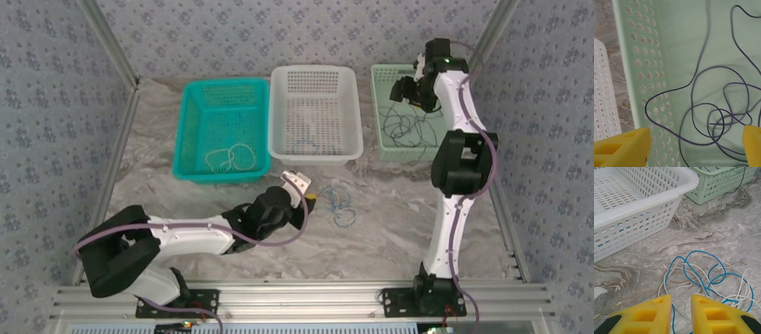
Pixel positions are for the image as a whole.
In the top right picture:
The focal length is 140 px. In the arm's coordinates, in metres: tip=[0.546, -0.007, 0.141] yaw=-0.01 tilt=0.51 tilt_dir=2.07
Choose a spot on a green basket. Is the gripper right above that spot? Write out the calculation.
Green basket: pixel (632, 64)
Where the gripper would land: (717, 103)
Error right in the image ≈ -0.080 m
Error up in the image ≈ 0.052 m
Image right, in the arm's axes = (cos(yaw), sin(yaw)) = (cos(-0.01), sin(-0.01)) = (1.000, -0.010)
Image up, in the arm's axes = (-sin(yaw), cos(yaw)) = (0.010, 1.000)
Move = error right * image right + error up * image up = -0.080 * (1.000, -0.010) + 0.052 * (0.010, 1.000) = (-0.079, 0.053) m
New position = tip + move = (0.546, -0.007) + (-0.079, 0.053) = (0.467, 0.046) m
Distance to move = sqrt((-0.079)^2 + 0.053^2) = 0.095 m
Lined up (within 0.02 m)? 0.095 >= 0.02, so no
